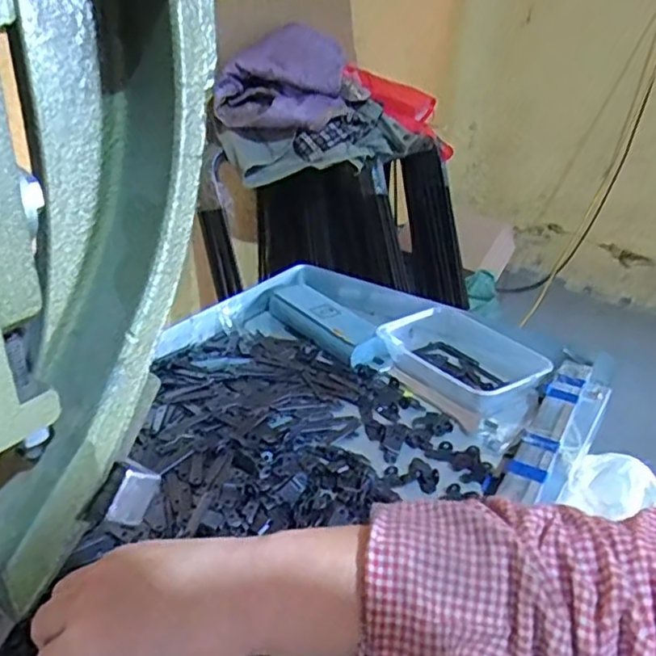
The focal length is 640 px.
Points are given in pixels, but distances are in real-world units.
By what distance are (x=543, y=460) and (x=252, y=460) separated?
0.24 m

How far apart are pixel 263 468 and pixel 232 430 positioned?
0.188 ft

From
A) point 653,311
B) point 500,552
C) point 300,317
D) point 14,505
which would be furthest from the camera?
point 653,311

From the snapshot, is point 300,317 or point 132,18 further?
point 300,317

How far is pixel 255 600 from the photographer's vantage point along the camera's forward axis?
30.4 centimetres

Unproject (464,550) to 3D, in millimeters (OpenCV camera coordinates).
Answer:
(66, 107, 309)

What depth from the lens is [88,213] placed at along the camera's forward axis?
0.23 m

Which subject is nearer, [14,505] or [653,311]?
[14,505]

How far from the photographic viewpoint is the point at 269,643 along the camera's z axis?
0.30 m

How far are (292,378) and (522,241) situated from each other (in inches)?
87.27

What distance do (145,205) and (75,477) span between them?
0.10 m

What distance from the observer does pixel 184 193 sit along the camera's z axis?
22.6 cm

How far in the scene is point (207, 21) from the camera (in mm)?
210

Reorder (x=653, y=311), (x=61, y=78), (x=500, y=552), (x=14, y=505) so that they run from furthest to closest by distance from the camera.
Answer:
(x=653, y=311)
(x=500, y=552)
(x=14, y=505)
(x=61, y=78)

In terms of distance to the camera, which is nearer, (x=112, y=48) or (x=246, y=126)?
(x=112, y=48)

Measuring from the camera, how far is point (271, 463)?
515mm

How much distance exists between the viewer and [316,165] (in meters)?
1.49

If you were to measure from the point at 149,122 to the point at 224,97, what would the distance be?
1.36 metres

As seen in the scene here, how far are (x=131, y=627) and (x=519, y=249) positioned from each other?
2.53 metres

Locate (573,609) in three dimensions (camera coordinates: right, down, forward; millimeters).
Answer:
(109, 126, 288)

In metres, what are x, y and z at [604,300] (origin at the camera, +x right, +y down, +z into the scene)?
(1.108, -0.112, 2.583)

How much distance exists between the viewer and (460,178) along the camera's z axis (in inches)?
107.73

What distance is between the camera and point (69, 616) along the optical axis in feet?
1.03
